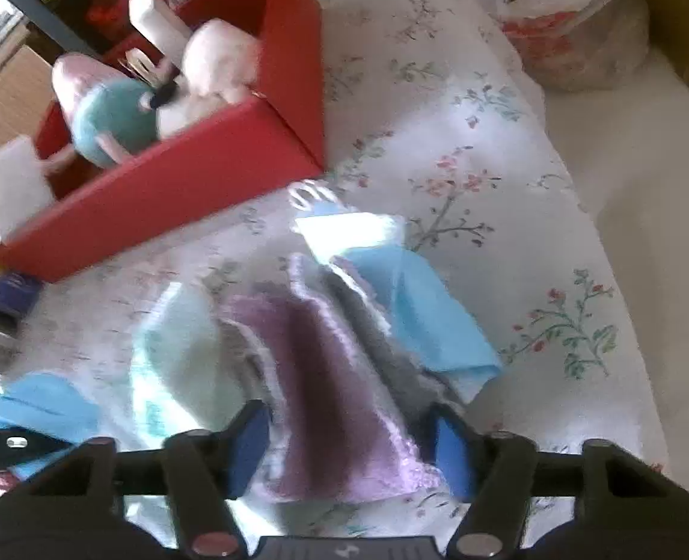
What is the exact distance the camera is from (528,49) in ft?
1.44

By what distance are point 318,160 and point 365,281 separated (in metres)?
0.10

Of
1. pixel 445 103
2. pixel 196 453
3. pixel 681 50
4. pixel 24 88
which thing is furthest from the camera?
pixel 24 88

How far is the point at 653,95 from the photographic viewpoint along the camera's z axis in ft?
1.43

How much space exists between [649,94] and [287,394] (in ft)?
1.88

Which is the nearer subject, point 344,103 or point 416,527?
point 416,527

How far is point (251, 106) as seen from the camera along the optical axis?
189 millimetres

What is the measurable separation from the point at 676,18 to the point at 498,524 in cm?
62.0

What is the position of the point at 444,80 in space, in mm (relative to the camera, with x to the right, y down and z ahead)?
(56, -113, 232)

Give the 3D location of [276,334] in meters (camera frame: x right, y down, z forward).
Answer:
(-0.025, 0.020, 0.165)

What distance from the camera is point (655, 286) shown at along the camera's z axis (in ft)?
1.23

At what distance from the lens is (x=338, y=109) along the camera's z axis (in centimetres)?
25.6

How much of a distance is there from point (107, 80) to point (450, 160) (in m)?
0.25

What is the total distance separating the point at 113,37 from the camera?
55.8cm

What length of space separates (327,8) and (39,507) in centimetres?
36.2

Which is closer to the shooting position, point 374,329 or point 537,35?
point 374,329

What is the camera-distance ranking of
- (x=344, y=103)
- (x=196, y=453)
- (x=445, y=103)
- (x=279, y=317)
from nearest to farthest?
(x=196, y=453) → (x=279, y=317) → (x=445, y=103) → (x=344, y=103)

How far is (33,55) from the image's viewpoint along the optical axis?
49.4 centimetres

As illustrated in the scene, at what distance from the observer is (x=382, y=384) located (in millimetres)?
143

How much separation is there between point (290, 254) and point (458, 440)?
0.505 feet

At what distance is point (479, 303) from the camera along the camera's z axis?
0.596 ft

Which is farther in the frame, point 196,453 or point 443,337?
point 443,337

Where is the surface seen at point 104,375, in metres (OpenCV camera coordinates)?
(-0.159, 0.061, 0.262)
